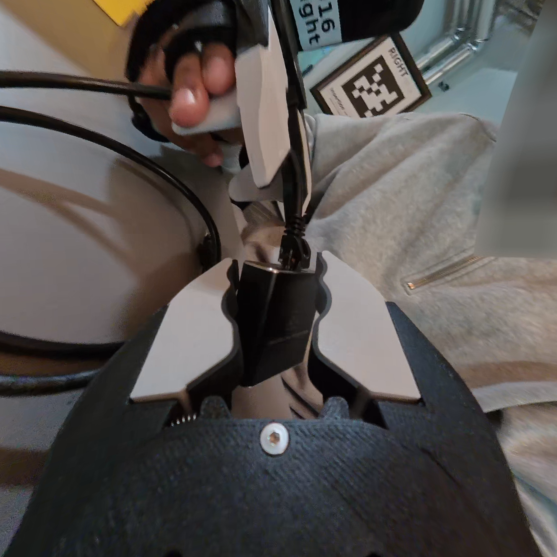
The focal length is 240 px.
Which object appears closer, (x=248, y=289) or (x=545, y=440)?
(x=248, y=289)

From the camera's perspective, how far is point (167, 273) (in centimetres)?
16.0

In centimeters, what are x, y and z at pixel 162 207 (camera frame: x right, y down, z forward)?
(-9.1, -5.6, 18.6)

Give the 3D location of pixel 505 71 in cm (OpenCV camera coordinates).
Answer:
(205.4, -186.9, 213.8)

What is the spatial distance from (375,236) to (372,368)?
0.809 feet

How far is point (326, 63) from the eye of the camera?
249.3 centimetres

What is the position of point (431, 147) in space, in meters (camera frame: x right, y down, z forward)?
(0.190, -0.164, 0.295)

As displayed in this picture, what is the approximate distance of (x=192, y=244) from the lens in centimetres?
19.7

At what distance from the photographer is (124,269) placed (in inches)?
5.29

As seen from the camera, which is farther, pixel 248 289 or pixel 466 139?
pixel 466 139

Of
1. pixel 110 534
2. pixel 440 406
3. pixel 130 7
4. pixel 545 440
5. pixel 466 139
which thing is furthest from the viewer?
pixel 466 139

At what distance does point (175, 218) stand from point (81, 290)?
9.9 cm

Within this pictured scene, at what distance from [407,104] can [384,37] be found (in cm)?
20.1

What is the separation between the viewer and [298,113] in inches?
6.28

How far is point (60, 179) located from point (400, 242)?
306 mm

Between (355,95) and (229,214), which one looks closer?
(229,214)

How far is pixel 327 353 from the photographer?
0.073 metres

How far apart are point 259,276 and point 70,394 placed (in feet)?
0.285

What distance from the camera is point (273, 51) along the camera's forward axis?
0.347ft

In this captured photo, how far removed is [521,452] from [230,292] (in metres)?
0.299

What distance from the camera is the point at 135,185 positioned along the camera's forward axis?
17.2cm

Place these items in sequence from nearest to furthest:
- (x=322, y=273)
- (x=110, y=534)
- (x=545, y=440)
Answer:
(x=110, y=534) → (x=322, y=273) → (x=545, y=440)

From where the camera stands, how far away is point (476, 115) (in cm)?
213.4
